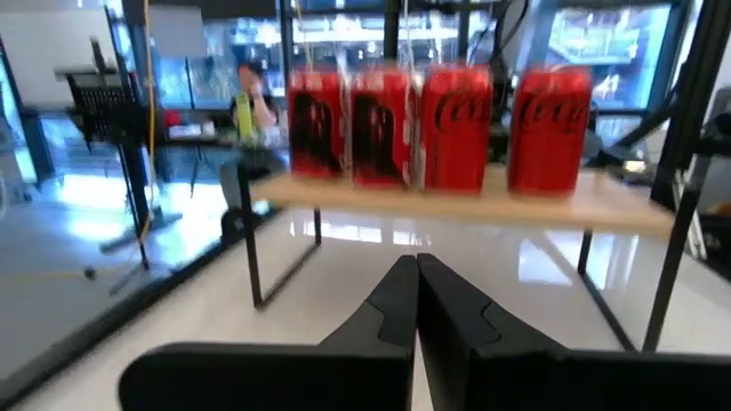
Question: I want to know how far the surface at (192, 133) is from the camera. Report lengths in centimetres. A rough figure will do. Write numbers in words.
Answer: two hundred twenty-six centimetres

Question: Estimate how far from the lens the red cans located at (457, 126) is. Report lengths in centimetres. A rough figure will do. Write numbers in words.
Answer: thirty-four centimetres

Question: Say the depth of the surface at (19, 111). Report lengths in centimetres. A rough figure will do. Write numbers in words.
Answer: three hundred forty-nine centimetres

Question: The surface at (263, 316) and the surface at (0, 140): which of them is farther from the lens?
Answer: the surface at (0, 140)

